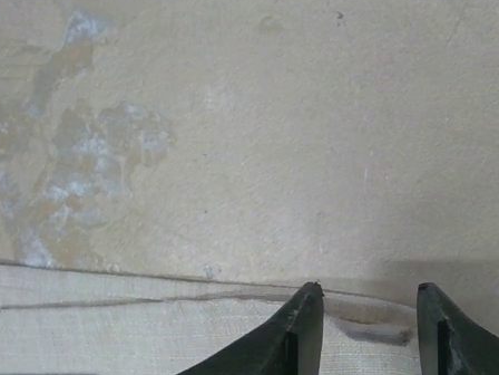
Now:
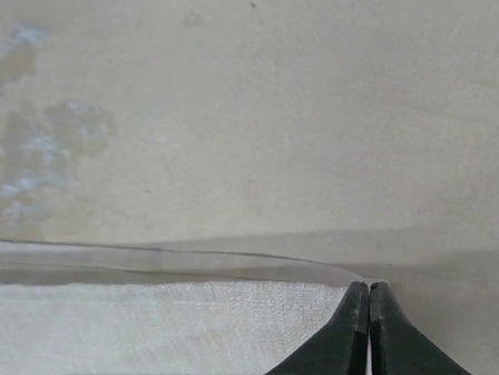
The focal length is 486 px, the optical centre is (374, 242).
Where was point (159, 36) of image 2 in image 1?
[231, 40]
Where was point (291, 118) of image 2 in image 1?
[372, 149]
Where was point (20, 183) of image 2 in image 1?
[71, 187]
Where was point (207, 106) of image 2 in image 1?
[279, 125]
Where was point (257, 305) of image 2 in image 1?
hidden
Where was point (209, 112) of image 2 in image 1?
[281, 132]
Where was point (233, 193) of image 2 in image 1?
[299, 225]
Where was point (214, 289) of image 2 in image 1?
hidden
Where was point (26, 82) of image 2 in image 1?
[82, 77]
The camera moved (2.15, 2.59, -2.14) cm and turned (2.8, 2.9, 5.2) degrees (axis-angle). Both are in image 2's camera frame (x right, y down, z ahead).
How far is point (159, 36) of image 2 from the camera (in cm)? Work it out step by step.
Match in image 1: (231, 40)
Lens distortion: small
Corrected for the turn = (231, 40) rotated by (-2.8, -2.9, -5.2) degrees = (190, 79)
Disparity in y = 79 − 36 = 43 px
Pixels from centre = 79 − 242 = -163 px
Depth = (focal length × move down − pixels from centre × move ahead) ÷ disparity = (486 × 2.59 − (-163) × (-2.14)) ÷ 43 = (1258.74 − 348.82) ÷ 43 = 909.92 ÷ 43 = 21.2 cm
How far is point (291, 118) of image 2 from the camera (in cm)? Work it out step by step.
Match in image 1: (372, 149)
Lens distortion: small
Corrected for the turn = (372, 149) rotated by (-2.8, -2.9, -5.2) degrees = (340, 175)
Disparity in y = 175 − 118 = 57 px
Pixels from centre = 175 − 242 = -67 px
Depth = (focal length × move down − pixels from centre × move ahead) ÷ disparity = (486 × 2.59 − (-67) × (-2.14)) ÷ 57 = (1258.74 − 143.38) ÷ 57 = 1115.36 ÷ 57 = 19.6 cm
